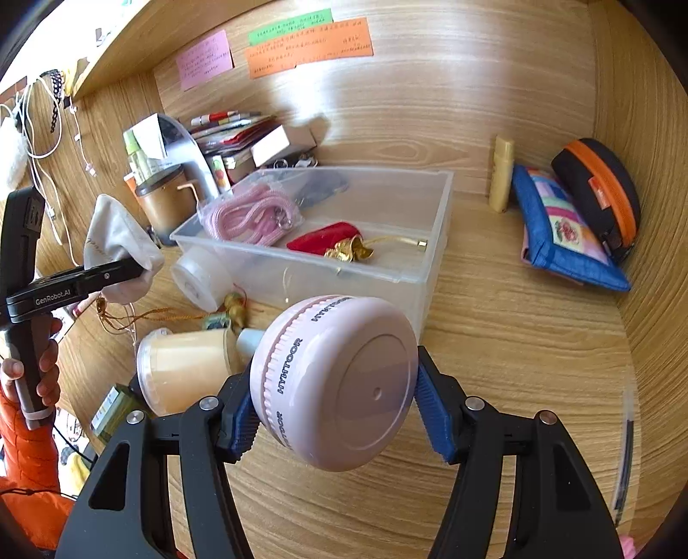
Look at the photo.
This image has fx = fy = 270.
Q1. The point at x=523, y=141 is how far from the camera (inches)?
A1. About 10.2 in.

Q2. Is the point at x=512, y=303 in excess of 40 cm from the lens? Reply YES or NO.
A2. NO

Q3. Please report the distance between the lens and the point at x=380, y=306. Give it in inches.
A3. The depth is 3.2 in.

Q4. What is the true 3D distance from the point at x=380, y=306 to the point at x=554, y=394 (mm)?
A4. Looks like 173 mm.

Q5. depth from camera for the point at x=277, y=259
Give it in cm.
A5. I'd say 18.4 cm.

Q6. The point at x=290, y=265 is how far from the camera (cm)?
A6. 18.2 cm, roughly.

